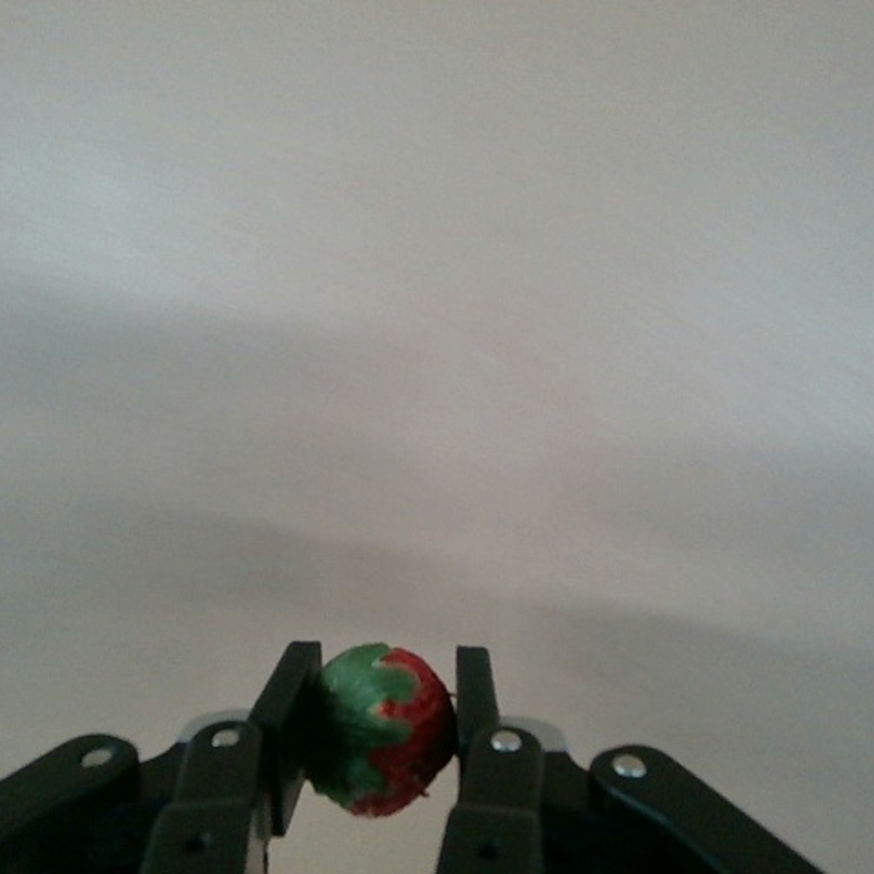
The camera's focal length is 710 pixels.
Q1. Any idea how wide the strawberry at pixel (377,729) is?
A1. 30 millimeters

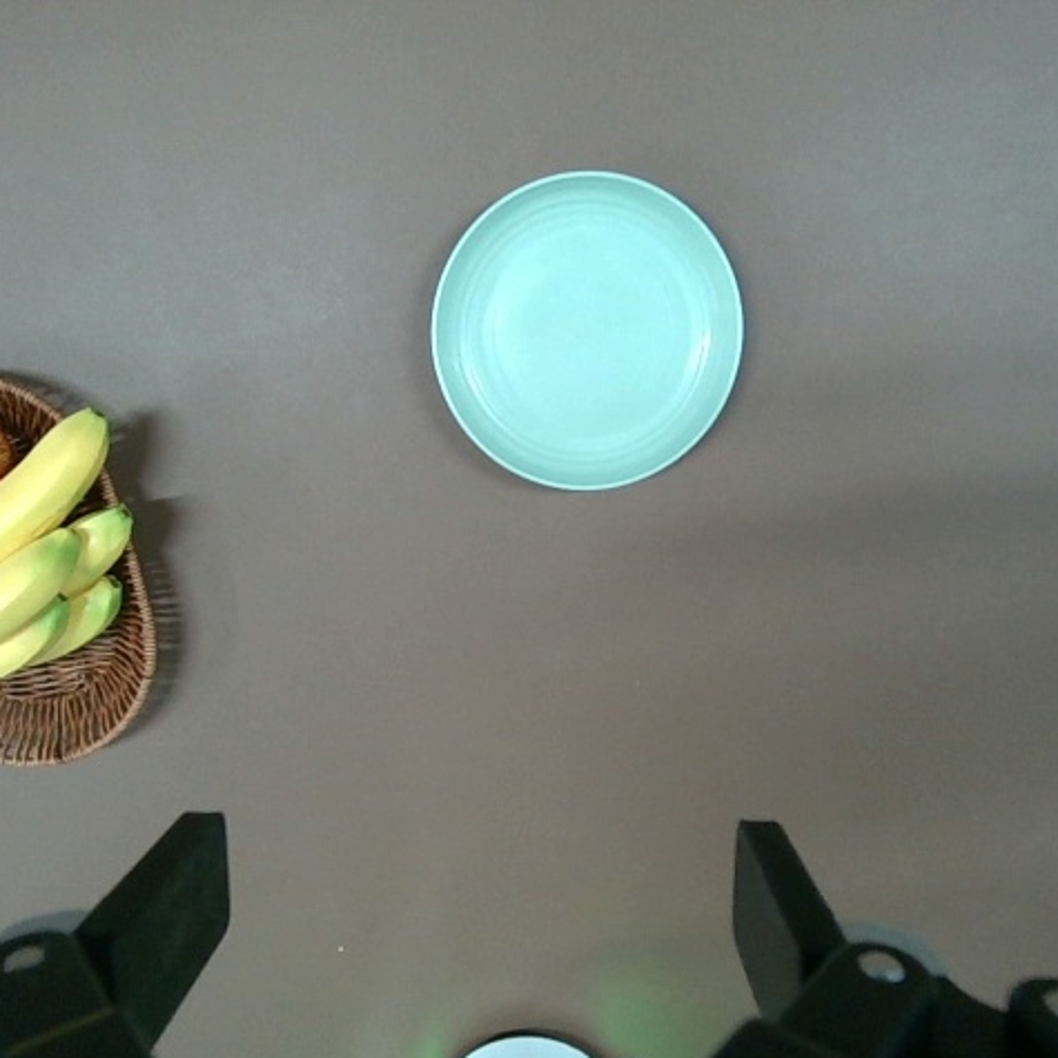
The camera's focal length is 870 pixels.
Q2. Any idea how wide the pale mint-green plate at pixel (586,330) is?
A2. 199 millimeters

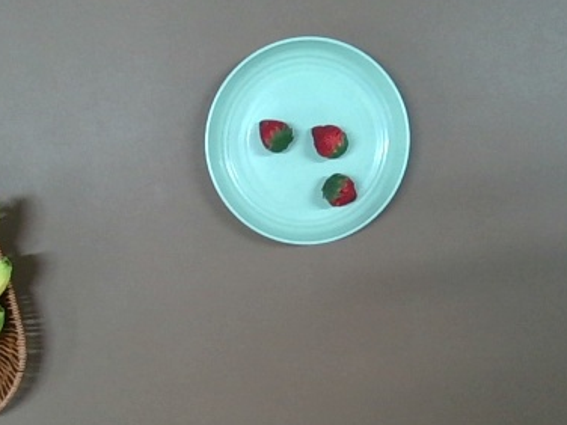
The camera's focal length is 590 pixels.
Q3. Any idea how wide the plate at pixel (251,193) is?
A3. 198 millimeters

